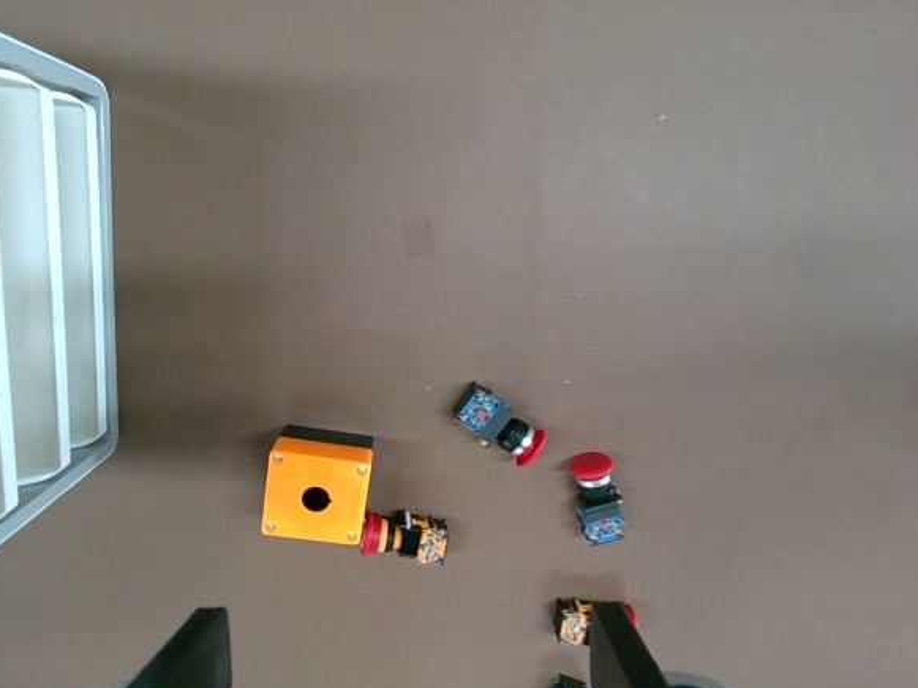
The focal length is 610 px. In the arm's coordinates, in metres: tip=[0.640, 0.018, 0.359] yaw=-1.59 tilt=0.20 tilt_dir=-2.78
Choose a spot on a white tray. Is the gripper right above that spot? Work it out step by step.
White tray: pixel (35, 317)
Going straight down, the gripper lands at: (405, 343)
Gap right in the image ~ -0.236 m
Gap up in the image ~ 0.045 m
Image right, in the arm's axes = (cos(yaw), sin(yaw)) = (cos(-1.59), sin(-1.59)) = (-0.019, -1.000)
Image up, in the arm's axes = (-sin(yaw), cos(yaw)) = (1.000, -0.019)
Move = gap right * image right + gap up * image up = -0.236 * (-0.019, -1.000) + 0.045 * (1.000, -0.019) = (0.049, 0.235) m
Target = tip + move = (0.640, 0.018) + (0.049, 0.235) = (0.689, 0.253) m
Length of the move = sqrt(0.049**2 + 0.235**2) = 0.240 m
Lined up (within 0.02 m)? 0.240 >= 0.02, so no
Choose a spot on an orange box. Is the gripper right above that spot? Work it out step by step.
Orange box: pixel (318, 492)
Going straight down, the gripper lands at: (405, 343)
Gap right in the image ~ -0.073 m
Gap up in the image ~ -0.107 m
Image right, in the arm's axes = (cos(yaw), sin(yaw)) = (cos(-1.59), sin(-1.59)) = (-0.019, -1.000)
Image up, in the arm's axes = (-sin(yaw), cos(yaw)) = (1.000, -0.019)
Move = gap right * image right + gap up * image up = -0.073 * (-0.019, -1.000) + (-0.107) * (1.000, -0.019) = (-0.106, 0.075) m
Target = tip + move = (0.640, 0.018) + (-0.106, 0.075) = (0.534, 0.093) m
Length of the move = sqrt((-0.106)**2 + 0.075**2) = 0.130 m
Lined up (within 0.02 m)? 0.130 >= 0.02, so no
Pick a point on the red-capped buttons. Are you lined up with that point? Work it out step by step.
Red-capped buttons: pixel (590, 492)
Going straight down, the gripper lands at: (405, 343)
Gap right in the image ~ 0.158 m
Gap up in the image ~ -0.135 m
Image right, in the arm's axes = (cos(yaw), sin(yaw)) = (cos(-1.59), sin(-1.59)) = (-0.019, -1.000)
Image up, in the arm's axes = (-sin(yaw), cos(yaw)) = (1.000, -0.019)
Move = gap right * image right + gap up * image up = 0.158 * (-0.019, -1.000) + (-0.135) * (1.000, -0.019) = (-0.138, -0.155) m
Target = tip + move = (0.640, 0.018) + (-0.138, -0.155) = (0.502, -0.137) m
Length of the move = sqrt((-0.138)**2 + (-0.155)**2) = 0.208 m
Lined up (within 0.02 m)? 0.208 >= 0.02, so no
